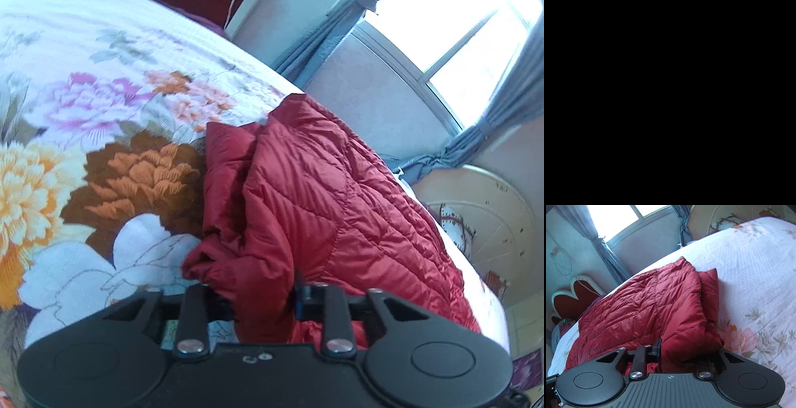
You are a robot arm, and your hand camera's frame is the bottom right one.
- Calculate the distance from point (730, 358) to the bedspread at (756, 267). Use centimetres. Round it.
- around 24 centimetres
- Estimate the distance that separates point (616, 263) and point (739, 260). Use centimetres. Round it.
- around 110 centimetres
- Could you estimate how far the bedspread at (756, 267) is from the camera in centimetres? Round it.
- around 20 centimetres
- Are the camera and point (652, 248) separated by more than 80 centimetres? Yes or no?
- yes
- What's the camera depth reading for point (616, 263) in centimetres? Round it.
- around 100 centimetres
- Which one is deeper in the image, point (730, 358) or point (738, 233)?
- point (738, 233)
- Checking: how far is point (738, 233) from point (653, 233) in centimetres? Round it.
- around 98 centimetres
- Depth estimate for point (653, 233), please. Use centimetres. Round it.
- around 103 centimetres
